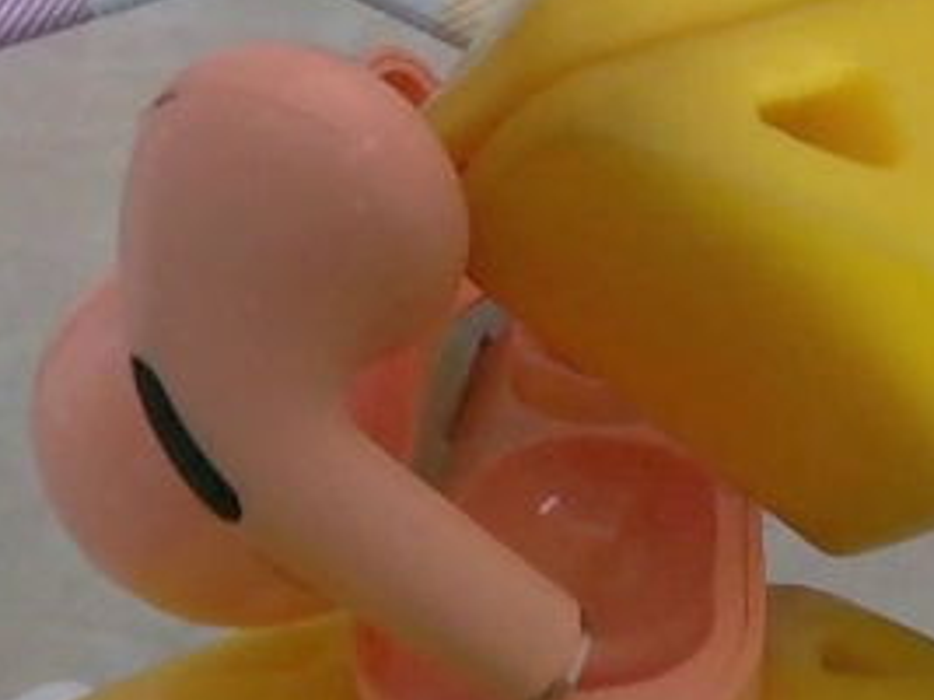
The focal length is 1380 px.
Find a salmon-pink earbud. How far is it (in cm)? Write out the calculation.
Location: (288, 194)
Edge pixels: (232, 50), (395, 637)
Size in pixels = sqrt((395 - 232)**2 + (637 - 50)**2) = 609 px
Physical size ~ 2.7 cm
Depth = focal length * physical size / size in pixels = 1380 * 2.7 / 609 = 6.1 cm
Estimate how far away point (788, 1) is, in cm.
6.3
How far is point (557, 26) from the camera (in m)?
0.06
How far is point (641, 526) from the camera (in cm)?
7.5
